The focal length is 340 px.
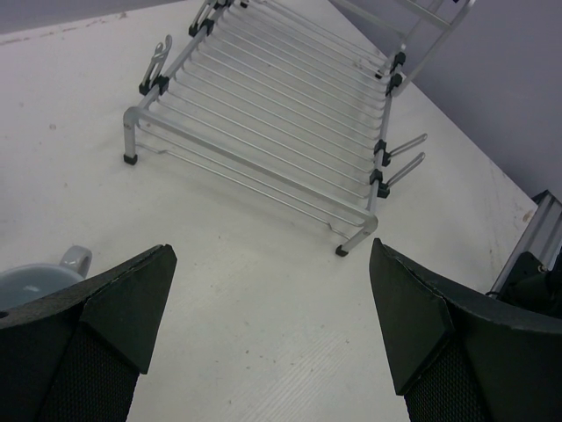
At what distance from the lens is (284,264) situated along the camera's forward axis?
429 mm

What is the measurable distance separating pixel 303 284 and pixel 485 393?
1.176 feet

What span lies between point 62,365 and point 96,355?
14 millimetres

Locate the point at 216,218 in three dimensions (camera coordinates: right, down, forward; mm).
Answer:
(-87, 6, 426)

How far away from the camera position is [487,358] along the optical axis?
2.75 inches

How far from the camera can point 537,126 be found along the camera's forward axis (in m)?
0.652

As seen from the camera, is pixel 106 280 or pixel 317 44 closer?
pixel 106 280

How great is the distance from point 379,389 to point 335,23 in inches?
27.49

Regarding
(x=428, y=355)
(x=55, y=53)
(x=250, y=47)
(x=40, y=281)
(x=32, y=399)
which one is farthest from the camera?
(x=250, y=47)

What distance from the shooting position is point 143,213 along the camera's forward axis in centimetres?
39.8

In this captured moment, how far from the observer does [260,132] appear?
1.696 ft

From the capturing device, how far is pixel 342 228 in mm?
485

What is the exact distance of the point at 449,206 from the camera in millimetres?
584

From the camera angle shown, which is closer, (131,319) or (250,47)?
(131,319)

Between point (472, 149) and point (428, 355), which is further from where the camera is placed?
point (472, 149)

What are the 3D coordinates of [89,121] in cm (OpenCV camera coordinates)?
(-24.9, -11.6, 42.7)

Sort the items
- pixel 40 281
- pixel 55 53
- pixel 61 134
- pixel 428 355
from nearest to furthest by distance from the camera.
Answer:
pixel 428 355, pixel 40 281, pixel 61 134, pixel 55 53

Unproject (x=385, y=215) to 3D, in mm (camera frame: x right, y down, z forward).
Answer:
(152, 3, 524)

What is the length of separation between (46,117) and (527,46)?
2.520ft

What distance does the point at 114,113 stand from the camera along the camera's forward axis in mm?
446

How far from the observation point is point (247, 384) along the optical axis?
1.155 ft

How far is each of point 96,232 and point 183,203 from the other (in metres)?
0.101

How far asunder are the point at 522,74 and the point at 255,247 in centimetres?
59.7
